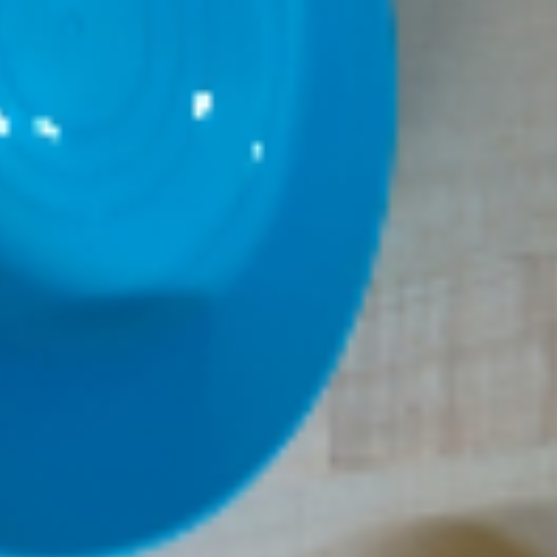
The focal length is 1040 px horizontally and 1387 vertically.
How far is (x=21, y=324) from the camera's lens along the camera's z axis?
21.4 centimetres

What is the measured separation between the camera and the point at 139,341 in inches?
8.36

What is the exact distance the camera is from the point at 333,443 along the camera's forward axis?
242 mm

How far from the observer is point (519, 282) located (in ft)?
0.77

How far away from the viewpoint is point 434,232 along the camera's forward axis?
0.23 metres

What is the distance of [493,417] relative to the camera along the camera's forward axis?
0.799ft

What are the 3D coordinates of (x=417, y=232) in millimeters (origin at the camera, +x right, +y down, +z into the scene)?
(31, -8, 230)

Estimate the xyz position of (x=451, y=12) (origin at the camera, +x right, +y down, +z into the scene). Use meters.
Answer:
(0.036, -0.042, 0.217)

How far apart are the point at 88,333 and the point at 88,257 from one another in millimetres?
12

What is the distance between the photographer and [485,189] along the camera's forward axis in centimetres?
22.9

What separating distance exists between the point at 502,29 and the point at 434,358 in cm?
5.8

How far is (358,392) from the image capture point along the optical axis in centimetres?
23.9

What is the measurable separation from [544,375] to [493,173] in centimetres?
4.1

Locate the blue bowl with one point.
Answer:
(88, 147)
